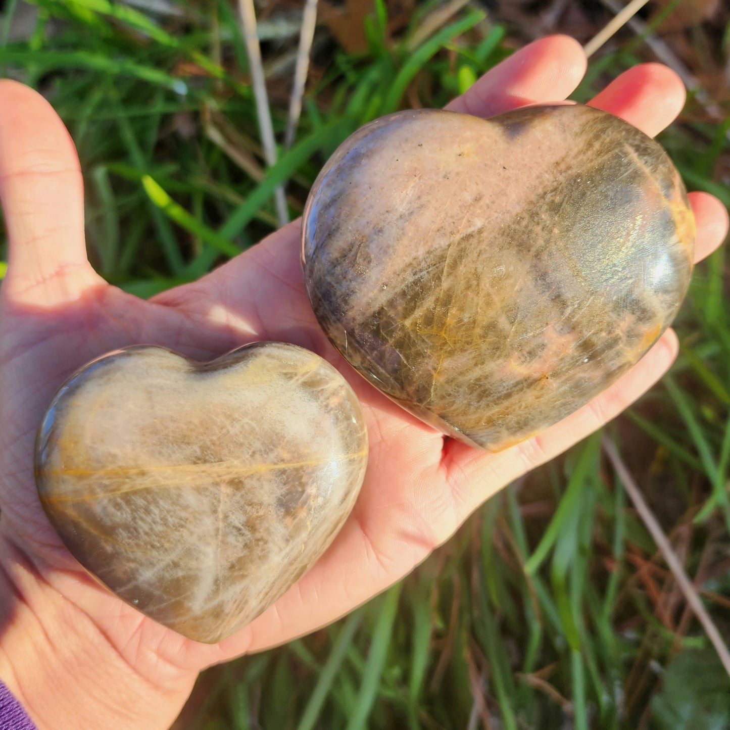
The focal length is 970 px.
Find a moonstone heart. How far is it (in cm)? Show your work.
Location: (498, 262)
Endpoints: (305, 277), (693, 242)
Span in pixels = √((693 − 305)² + (277 − 242)²) = 390 px
Real span ≈ 7.6 cm
Depth = focal length × real span / span in pixels = 970 × 7.6 / 390 = 18.9 cm
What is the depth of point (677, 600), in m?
0.230
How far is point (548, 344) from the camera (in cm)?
18.8
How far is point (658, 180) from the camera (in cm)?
18.9
